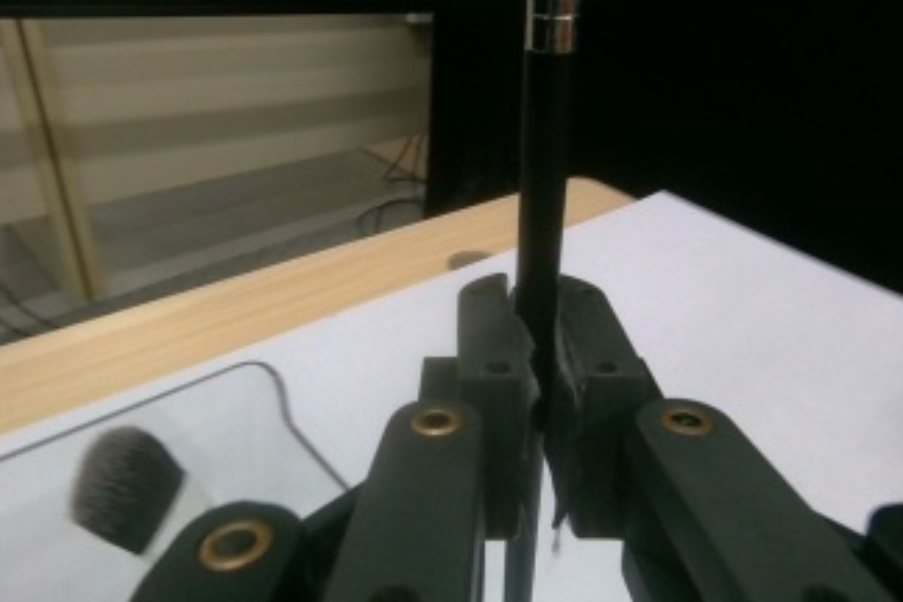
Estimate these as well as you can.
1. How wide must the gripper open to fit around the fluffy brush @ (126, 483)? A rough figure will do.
The real-world width of the fluffy brush @ (126, 483) is close to 2 cm.
